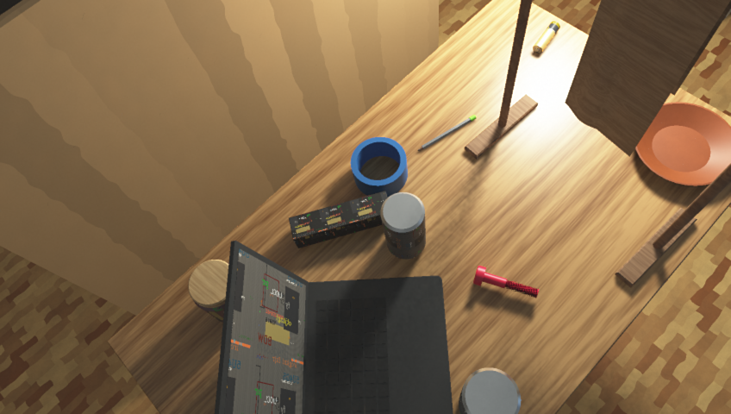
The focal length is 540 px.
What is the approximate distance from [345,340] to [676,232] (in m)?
0.512

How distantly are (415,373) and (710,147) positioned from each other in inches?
24.63

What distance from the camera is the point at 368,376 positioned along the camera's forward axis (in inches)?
32.07

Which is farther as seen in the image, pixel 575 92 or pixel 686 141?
pixel 686 141

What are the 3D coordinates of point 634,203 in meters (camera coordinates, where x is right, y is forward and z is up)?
(0.443, 0.898, 0.006)

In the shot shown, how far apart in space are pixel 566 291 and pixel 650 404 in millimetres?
887

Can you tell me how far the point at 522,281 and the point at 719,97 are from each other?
1479 millimetres

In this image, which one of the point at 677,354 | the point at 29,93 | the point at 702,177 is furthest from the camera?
the point at 677,354

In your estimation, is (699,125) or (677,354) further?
(677,354)

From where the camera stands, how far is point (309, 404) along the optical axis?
2.651 ft

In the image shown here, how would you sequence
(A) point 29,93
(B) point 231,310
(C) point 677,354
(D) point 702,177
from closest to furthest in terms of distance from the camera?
(B) point 231,310, (A) point 29,93, (D) point 702,177, (C) point 677,354

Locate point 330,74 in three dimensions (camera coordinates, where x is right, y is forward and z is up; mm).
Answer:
(-78, 1221, 296)

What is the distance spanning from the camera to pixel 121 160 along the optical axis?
0.940 m

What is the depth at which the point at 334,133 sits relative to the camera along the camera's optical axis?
1394 mm

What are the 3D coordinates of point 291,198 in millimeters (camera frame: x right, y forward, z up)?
(-132, 974, 15)

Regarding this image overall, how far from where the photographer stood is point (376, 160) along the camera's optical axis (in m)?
0.988

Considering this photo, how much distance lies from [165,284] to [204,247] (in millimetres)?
121

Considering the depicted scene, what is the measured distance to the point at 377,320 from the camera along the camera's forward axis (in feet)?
2.790

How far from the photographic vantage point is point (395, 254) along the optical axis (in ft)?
2.931

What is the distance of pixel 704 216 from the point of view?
875 millimetres

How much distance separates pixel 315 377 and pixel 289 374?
2.17 inches

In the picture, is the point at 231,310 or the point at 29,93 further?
the point at 29,93

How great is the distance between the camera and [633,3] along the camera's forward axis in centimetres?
57.7
